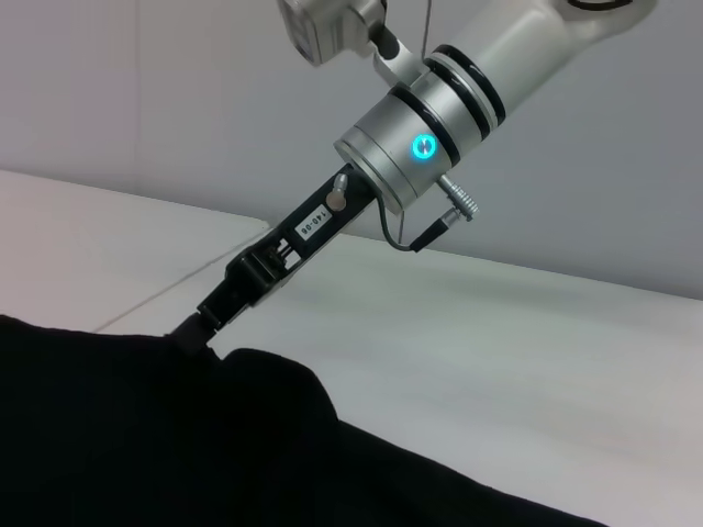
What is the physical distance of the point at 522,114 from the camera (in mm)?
771

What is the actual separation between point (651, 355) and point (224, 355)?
379 mm

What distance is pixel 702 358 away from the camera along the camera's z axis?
61.0cm

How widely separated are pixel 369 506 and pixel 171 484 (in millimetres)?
109

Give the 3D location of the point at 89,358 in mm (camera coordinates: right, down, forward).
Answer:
(-184, 66, 487)

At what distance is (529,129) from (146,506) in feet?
1.971

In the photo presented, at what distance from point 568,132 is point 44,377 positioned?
1.956 ft

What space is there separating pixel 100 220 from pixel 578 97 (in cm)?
57.0

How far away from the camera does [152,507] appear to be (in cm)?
35.2

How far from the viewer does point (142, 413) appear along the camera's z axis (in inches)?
16.78

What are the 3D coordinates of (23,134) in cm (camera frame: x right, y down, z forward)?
(-44.9, -18.6, 94.5)

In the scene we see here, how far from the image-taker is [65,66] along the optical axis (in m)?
0.904

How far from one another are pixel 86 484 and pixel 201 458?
0.062 metres

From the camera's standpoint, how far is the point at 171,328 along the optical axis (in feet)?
1.841

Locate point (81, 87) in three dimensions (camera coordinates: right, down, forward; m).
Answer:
(-0.353, -0.242, 0.908)

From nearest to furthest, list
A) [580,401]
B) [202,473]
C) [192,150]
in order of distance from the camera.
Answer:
[202,473] < [580,401] < [192,150]

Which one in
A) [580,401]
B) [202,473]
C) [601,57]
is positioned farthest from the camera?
[601,57]

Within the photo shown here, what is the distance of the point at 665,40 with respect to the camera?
0.712 meters

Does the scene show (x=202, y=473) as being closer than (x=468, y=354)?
Yes

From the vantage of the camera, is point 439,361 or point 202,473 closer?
point 202,473

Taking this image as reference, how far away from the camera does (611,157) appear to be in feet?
2.500

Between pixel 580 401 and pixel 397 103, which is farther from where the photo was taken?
pixel 580 401

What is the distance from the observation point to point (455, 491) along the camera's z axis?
374 mm
